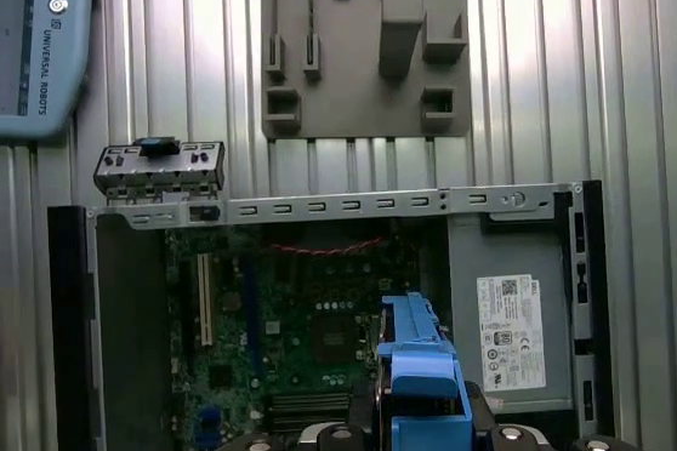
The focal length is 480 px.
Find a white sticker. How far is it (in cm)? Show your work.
Location: (507, 300)
Edges: (508, 277), (515, 389)
Span in the image = √((515 − 508)² + (389 − 277)²) = 112 px
Real span ≈ 7.7 cm
Distance from the camera = focal length × real span / span in the image = 480 × 7.7 / 112 = 33.0 cm
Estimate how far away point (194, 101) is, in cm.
48.2
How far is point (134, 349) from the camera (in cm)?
36.8
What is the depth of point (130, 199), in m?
0.353
